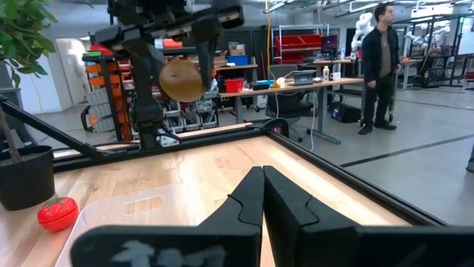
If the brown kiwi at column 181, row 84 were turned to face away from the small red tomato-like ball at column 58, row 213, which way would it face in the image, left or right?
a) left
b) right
b) right
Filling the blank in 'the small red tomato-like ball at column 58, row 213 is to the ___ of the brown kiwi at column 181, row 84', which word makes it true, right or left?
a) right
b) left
b) left
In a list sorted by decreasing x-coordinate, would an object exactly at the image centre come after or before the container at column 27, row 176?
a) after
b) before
b) before
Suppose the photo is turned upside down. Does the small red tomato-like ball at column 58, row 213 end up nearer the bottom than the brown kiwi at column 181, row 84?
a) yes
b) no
b) no
